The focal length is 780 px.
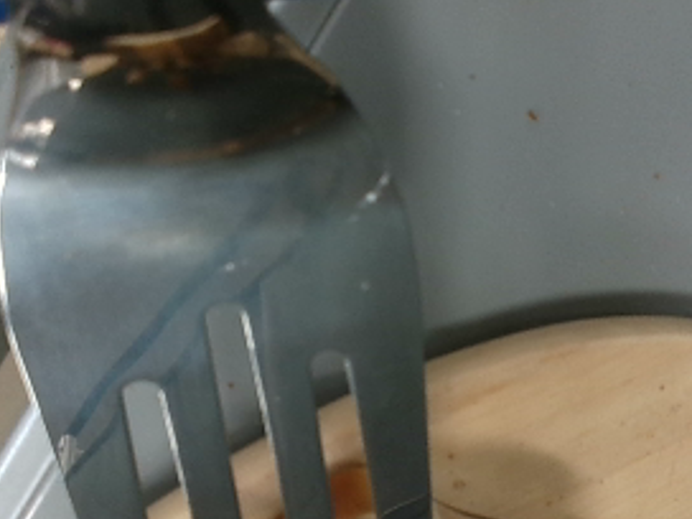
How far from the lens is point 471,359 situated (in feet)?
0.468

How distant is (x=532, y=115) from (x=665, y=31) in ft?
0.088

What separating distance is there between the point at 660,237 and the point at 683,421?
0.036 m

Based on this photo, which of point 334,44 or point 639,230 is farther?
point 639,230

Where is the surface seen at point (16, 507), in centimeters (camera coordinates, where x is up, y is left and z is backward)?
(-5.0, 6.6, -15.6)

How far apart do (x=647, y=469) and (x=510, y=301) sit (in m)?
0.043

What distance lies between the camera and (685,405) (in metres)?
0.152

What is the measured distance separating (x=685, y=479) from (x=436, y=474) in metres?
0.054

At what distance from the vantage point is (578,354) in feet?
0.467

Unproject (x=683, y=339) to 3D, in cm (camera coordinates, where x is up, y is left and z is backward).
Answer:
(-1.5, -6.3, -14.6)

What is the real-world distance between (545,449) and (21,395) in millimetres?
103

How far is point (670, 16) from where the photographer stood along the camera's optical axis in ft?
0.452

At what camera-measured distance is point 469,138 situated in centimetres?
14.0

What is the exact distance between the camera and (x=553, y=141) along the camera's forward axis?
0.469 feet

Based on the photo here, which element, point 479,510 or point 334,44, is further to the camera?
point 479,510

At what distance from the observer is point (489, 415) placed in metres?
0.144

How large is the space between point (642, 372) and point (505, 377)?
2.7 centimetres

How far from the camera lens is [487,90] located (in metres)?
0.137

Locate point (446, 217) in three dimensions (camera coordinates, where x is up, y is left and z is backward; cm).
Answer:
(0.8, -1.9, -14.5)

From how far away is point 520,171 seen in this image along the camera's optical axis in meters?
0.144
